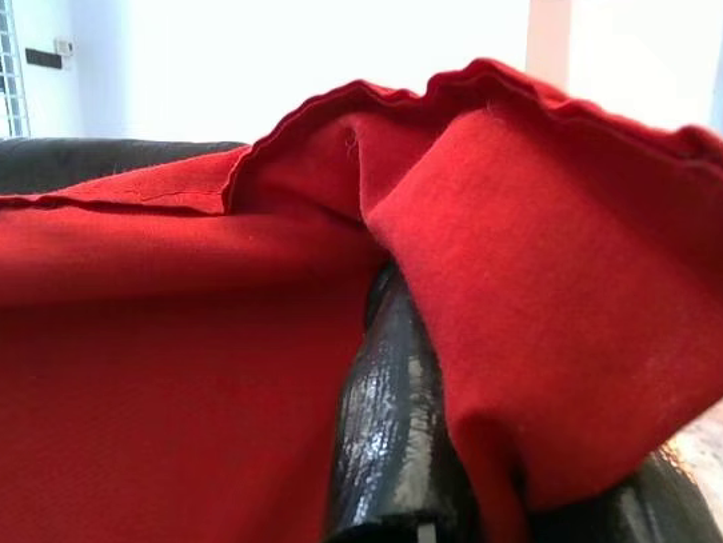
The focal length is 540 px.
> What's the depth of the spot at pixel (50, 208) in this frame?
The depth of the spot at pixel (50, 208) is 0.091 m.
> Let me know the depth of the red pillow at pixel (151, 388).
The z-distance from the camera to the red pillow at pixel (151, 388) is 0.098 m.
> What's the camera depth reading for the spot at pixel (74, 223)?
The z-distance from the camera to the spot at pixel (74, 223) is 0.087 m.
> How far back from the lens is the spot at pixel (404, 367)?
In camera coordinates, the spot at pixel (404, 367) has a depth of 0.060 m.
